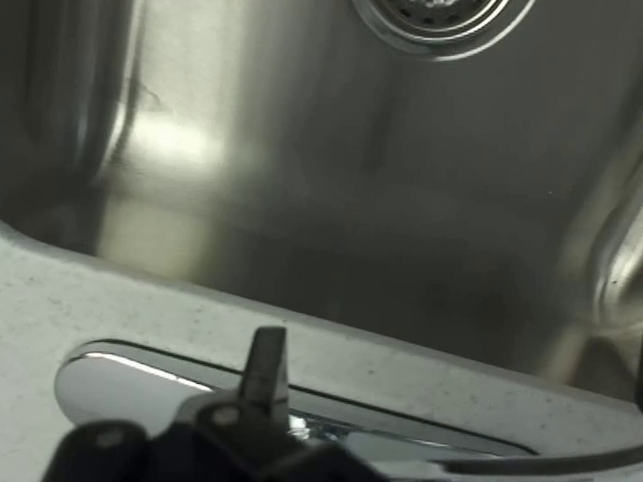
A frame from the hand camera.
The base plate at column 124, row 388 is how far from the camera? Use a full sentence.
The base plate at column 124, row 388 lies at roughly 12.4 in from the camera.
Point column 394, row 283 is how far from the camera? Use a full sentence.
Point column 394, row 283 lies at roughly 16.6 in from the camera.
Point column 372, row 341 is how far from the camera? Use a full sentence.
Point column 372, row 341 lies at roughly 12.2 in from the camera.
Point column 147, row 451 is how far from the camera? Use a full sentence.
Point column 147, row 451 lies at roughly 4.3 in from the camera.
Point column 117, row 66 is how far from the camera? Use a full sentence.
Point column 117, row 66 lies at roughly 15.7 in from the camera.
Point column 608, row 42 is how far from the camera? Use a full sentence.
Point column 608, row 42 lies at roughly 15.3 in from the camera.
